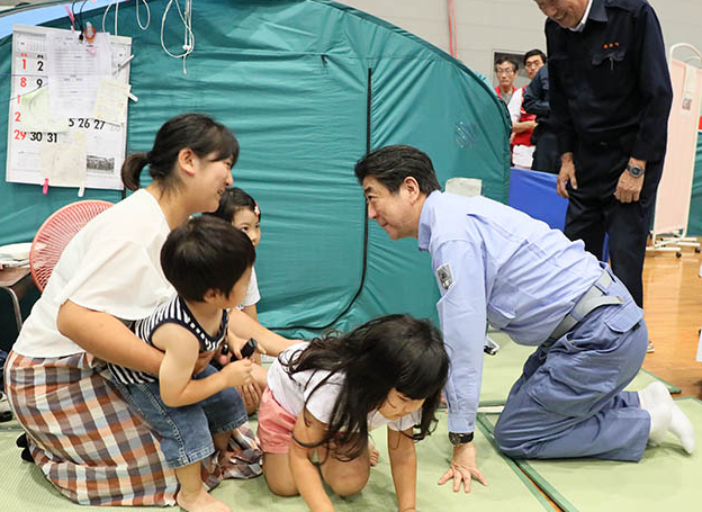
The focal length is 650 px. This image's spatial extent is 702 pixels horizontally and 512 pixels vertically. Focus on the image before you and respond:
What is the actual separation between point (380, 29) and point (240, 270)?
1818 mm

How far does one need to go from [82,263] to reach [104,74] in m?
1.37

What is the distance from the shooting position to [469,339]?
1.67 meters

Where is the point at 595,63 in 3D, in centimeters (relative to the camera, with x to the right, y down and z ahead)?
(92, -73, 246)

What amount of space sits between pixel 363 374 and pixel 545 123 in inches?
129

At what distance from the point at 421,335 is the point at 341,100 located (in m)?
1.72

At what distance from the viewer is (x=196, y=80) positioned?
2724 millimetres

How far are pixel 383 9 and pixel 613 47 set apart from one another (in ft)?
12.2

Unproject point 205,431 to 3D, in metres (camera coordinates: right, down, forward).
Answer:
(-0.36, 0.43, 1.61)

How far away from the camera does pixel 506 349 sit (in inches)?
118

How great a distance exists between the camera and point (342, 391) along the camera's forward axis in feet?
4.69

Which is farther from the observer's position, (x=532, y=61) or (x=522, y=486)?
(x=532, y=61)

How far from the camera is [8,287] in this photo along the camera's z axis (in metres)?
2.17

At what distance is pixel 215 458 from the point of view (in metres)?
1.80

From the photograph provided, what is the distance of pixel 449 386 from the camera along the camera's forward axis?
5.60ft

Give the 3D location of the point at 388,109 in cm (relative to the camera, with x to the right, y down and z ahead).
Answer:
(17, -65, 291)

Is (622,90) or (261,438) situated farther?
(622,90)

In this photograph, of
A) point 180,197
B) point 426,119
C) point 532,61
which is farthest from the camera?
point 532,61

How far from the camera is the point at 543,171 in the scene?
4.22 m

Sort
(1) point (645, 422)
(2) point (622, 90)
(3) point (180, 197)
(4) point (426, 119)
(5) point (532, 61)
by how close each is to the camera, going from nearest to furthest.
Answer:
(3) point (180, 197)
(1) point (645, 422)
(2) point (622, 90)
(4) point (426, 119)
(5) point (532, 61)

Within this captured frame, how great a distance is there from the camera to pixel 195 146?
156 centimetres

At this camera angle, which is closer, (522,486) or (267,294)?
(522,486)

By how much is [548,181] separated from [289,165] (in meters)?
1.54
